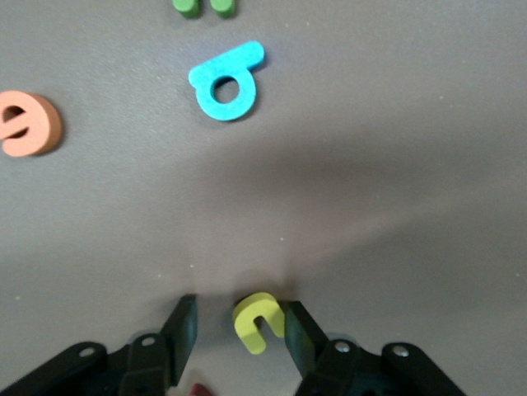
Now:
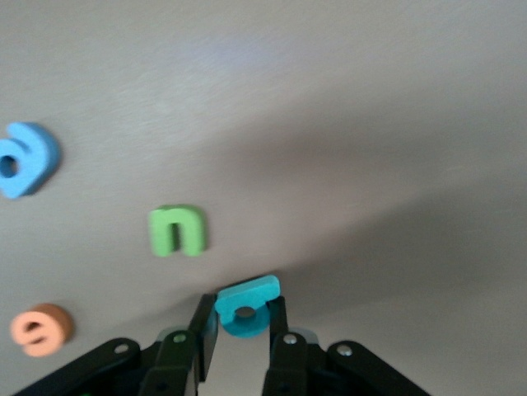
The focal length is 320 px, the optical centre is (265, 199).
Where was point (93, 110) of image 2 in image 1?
out of view
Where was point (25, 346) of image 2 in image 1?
[3, 142]
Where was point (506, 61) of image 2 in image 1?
out of view
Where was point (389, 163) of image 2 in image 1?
out of view
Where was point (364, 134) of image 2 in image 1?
out of view
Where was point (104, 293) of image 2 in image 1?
[106, 80]
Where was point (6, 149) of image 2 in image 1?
out of view
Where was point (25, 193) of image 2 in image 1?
out of view
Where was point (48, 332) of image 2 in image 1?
[32, 121]
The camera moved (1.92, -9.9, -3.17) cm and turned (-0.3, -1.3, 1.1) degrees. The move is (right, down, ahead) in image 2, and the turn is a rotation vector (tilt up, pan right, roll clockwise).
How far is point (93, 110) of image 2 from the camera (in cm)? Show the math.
Same point in image 1: out of view, so can't triangulate
Depth by eye: about 14.9 cm
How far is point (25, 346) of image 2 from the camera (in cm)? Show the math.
Same point in image 1: (3, 142)
Lens distortion: small
Corrected for the turn = (3, 142) rotated by (0.3, 1.3, -1.1) degrees = (14, 146)
Disparity in y = 146 - 346 = -200 px
Pixels from centre = 146 - 199 = -53 px
Depth = (focal length * move down - pixels from centre * move ahead) / disparity = (320 * (-9.9) - (-53) * (-3.17)) / (-200) = (-3168 - 168.01) / (-200) = -3336.01 / (-200) = 16.7 cm
